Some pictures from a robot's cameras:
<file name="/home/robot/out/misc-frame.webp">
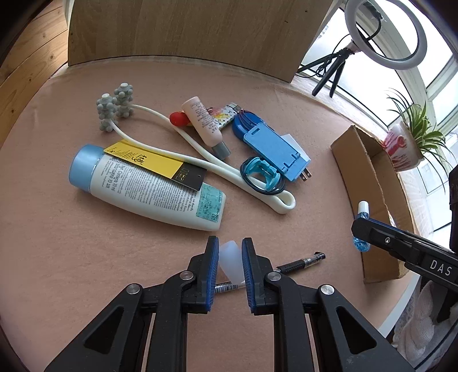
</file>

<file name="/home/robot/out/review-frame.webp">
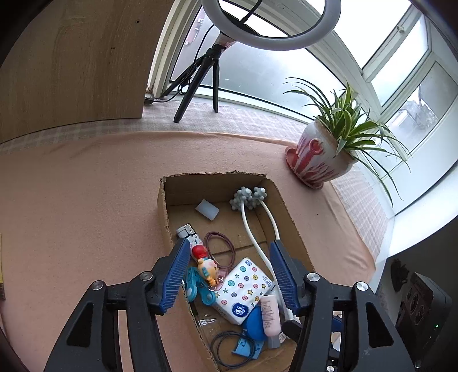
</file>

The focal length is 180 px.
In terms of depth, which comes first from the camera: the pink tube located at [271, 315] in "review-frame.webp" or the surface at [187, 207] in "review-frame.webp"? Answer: the pink tube located at [271, 315] in "review-frame.webp"
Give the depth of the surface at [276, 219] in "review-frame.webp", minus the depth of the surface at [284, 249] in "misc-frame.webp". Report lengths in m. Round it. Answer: 0.09 m
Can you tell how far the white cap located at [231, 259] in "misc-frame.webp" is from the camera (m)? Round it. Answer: 0.13 m
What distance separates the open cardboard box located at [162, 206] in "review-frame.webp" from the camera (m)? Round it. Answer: 0.17 m
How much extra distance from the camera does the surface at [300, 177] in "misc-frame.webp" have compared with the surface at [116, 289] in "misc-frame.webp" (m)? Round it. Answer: 0.11 m
